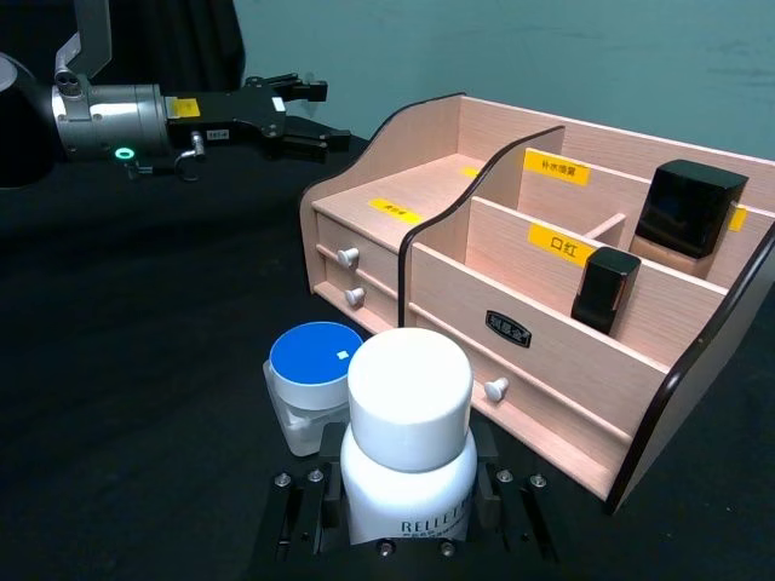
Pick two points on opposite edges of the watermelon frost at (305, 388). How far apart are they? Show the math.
Actual size ≈ 7.8 cm
Endpoints: (293, 452), (319, 322)
Size in pixels = √((319 - 293)² + (452 - 322)²) = 133 px
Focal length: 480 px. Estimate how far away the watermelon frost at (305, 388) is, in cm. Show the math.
Depth = focal length × actual size / size in pixels = 480 × 7.8 / 133 = 28.2 cm
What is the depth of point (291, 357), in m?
0.268
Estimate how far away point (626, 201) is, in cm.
30.5
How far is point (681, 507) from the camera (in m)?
0.250
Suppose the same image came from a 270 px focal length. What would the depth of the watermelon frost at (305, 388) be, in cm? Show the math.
Depth = focal length × actual size / size in pixels = 270 × 7.8 / 133 = 15.8 cm
